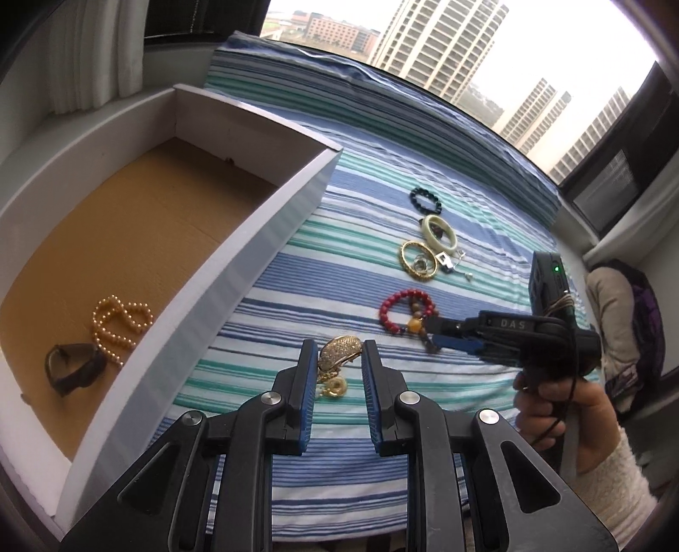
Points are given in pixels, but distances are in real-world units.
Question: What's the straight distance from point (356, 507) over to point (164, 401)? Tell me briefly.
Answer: roughly 0.201 m

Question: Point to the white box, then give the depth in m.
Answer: (254, 237), 0.190 m

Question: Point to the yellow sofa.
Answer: This image doesn't seem to have a yellow sofa in it.

